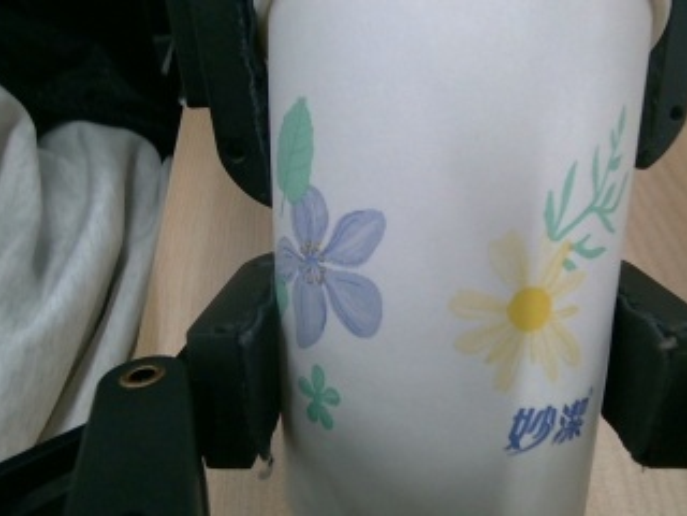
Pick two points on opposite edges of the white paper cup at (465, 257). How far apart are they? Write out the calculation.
True span ≈ 5.0 cm
Opposite edges: (275, 257), (619, 257)
Span in the image = 619 - 275 = 344 px
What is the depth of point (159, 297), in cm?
20.0
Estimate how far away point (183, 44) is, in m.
0.08
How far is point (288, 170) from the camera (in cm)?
6.3
